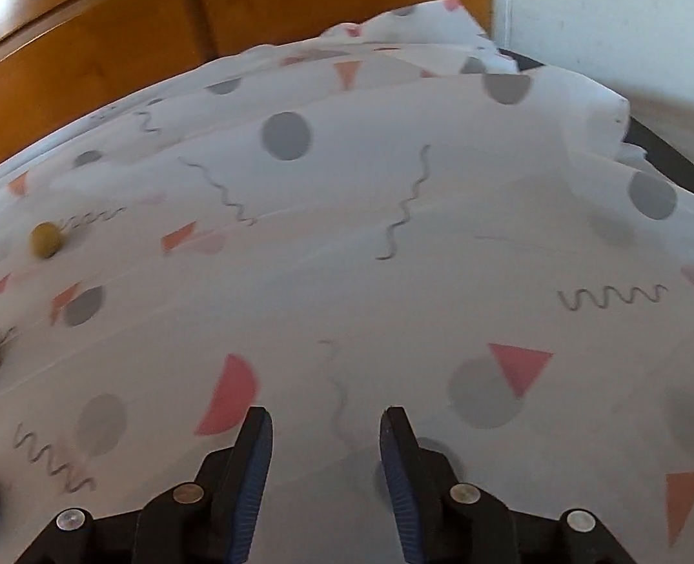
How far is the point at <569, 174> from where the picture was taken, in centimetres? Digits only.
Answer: 20.6
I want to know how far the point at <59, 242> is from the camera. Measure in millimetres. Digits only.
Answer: 234
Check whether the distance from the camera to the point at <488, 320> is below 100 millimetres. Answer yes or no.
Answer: No
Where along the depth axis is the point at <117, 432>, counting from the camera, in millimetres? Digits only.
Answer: 141
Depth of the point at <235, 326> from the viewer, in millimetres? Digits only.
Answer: 173
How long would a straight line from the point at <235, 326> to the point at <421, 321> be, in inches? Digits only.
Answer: 3.2
